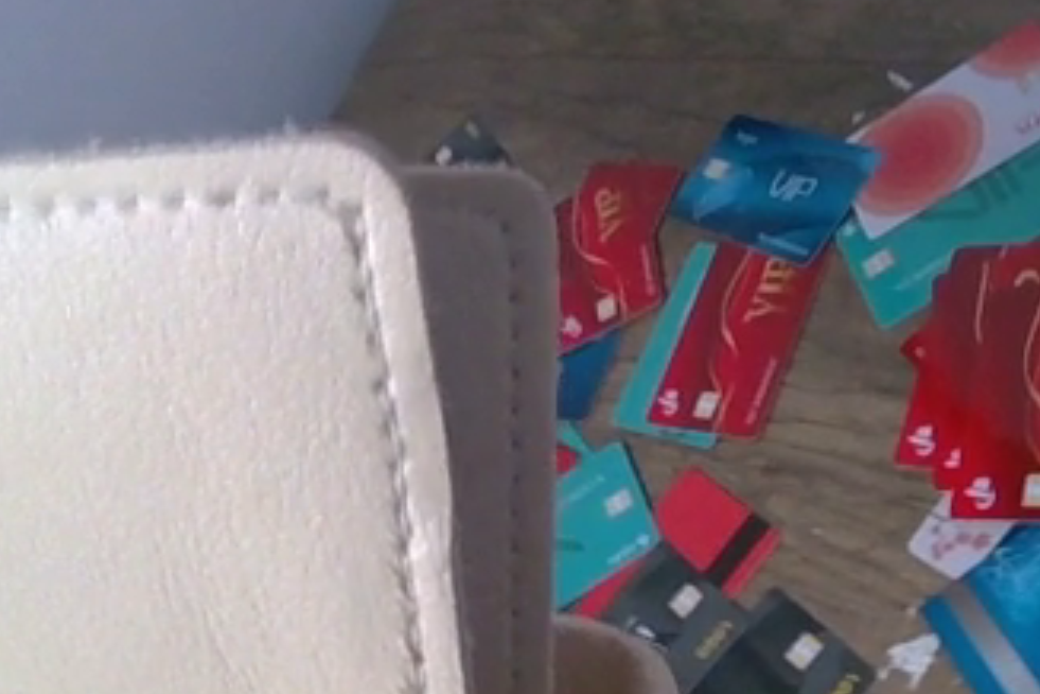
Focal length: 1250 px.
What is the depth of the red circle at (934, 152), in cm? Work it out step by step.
Real span ≈ 3.6 cm
Opposite edges: (882, 152), (977, 152)
Span in the image = 977 - 882 = 95 px
Depth = focal length · real span / span in the image = 1250 · 3.6 / 95 = 47.4 cm
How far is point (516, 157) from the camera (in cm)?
61.7
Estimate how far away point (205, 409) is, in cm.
8.1
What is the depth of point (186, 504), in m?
0.085
